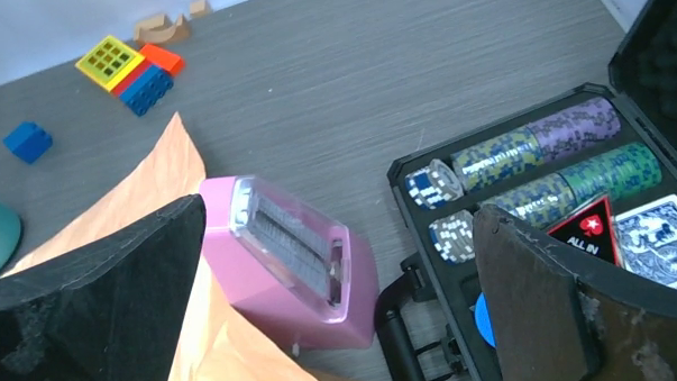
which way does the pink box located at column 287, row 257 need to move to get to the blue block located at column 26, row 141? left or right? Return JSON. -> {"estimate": "left"}
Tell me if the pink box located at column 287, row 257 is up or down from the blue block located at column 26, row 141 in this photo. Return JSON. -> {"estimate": "down"}
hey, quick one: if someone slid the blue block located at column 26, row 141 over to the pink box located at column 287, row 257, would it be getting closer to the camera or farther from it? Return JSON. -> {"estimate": "closer"}
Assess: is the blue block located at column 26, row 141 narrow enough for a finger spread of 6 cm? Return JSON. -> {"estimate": true}
